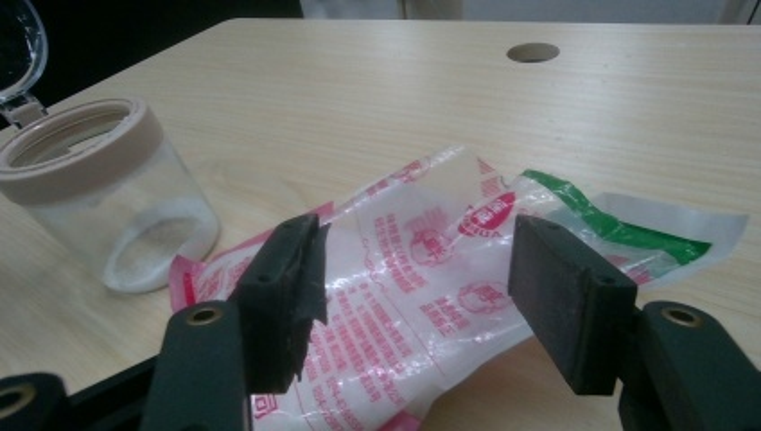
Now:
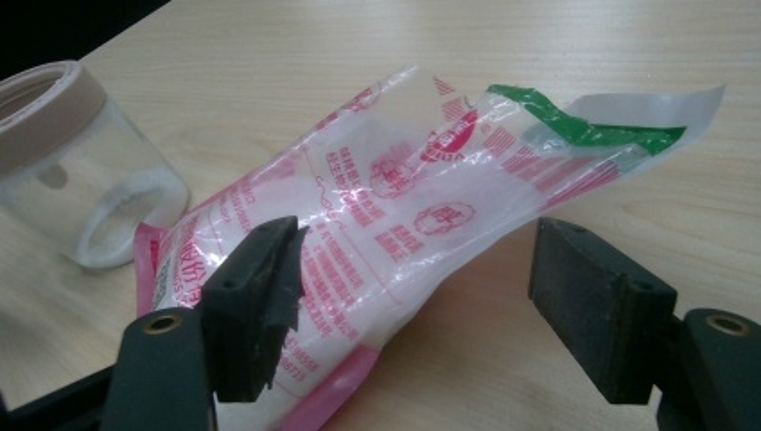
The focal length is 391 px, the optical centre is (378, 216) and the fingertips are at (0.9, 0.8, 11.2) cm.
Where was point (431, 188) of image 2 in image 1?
[470, 263]
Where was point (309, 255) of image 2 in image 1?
[352, 314]
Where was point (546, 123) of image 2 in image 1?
[579, 215]
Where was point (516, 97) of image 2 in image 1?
[551, 187]
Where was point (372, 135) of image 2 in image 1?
[417, 205]
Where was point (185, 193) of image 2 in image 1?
[216, 225]
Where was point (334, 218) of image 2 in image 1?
[376, 279]
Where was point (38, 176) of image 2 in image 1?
[92, 203]
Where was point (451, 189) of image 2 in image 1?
[490, 267]
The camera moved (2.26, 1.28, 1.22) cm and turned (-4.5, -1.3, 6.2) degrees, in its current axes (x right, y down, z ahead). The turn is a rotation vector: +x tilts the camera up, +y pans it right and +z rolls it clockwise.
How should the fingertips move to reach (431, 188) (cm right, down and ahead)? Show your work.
In image 1: (470, 263)
Lens distortion: small
Without the rotation = (470, 263) rotated by (4.5, 1.3, -6.2) degrees = (482, 222)
Shift in x = 482 - 431 = 51 px
Pixels from centre = 482 - 378 = 104 px
Depth = (focal length * move right - pixels from centre * move ahead) / shift = (391 * 2.26 - 104 * 1.22) / 51 = (883.66 - 126.88) / 51 = 756.78 / 51 = 14.8 cm
Right of the camera = (x - centre x) * depth / focal length = (431 - 378) * 14.8 / 391 = 2.0 cm
Down from the camera = (y - centre y) * depth / focal length = (188 - 216) * 14.8 / 391 = -1.1 cm
Offset = (right, down, depth) - fingertips = (2.0, -1.1, 14.8) - (0.9, 0.8, 11.2) = (1.1, -1.9, 3.6) cm
Would the fingertips close on that exact spot? no
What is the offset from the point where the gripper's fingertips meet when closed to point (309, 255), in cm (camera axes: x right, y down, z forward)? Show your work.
In image 1: (352, 314)
Lens distortion: small
Without the rotation = (352, 314) rotated by (4.5, 1.3, -6.2) degrees = (370, 284)
Shift in x = 370 - 309 = 61 px
Pixels from centre = 370 - 378 = -8 px
Depth = (focal length * move right - pixels from centre * move ahead) / shift = (391 * 2.26 - (-8) * 1.22) / 61 = (883.66 - (-9.76)) / 61 = 893.42 / 61 = 14.6 cm
Right of the camera = (x - centre x) * depth / focal length = (309 - 378) * 14.6 / 391 = -2.6 cm
Down from the camera = (y - centre y) * depth / focal length = (255 - 216) * 14.6 / 391 = 1.5 cm
Offset = (right, down, depth) - fingertips = (-2.6, 1.5, 14.6) - (0.9, 0.8, 11.2) = (-3.5, 0.7, 3.4) cm
Would the fingertips close on that exact spot? no
